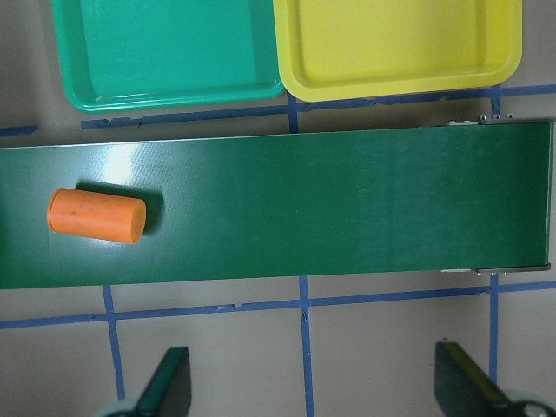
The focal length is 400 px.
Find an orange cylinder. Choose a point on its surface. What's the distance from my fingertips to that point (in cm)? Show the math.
Where the fingertips would meet: pixel (309, 354), depth ≈ 16.0 cm
Orange cylinder: pixel (80, 213), depth ≈ 39.8 cm
Ahead = object depth − fingertip depth = 39.8 − 16.0 = 23.8 cm
Right of the fingertips ≈ -20.8 cm
Down from the fingertips ≈ -5.3 cm
Distance = √(ahead² + right² + down²) = √(23.8² + (-20.8)² + (-5.3)²) = 32.0 cm
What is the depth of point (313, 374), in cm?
52.5
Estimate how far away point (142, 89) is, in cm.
46.6
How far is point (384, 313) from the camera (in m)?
0.511
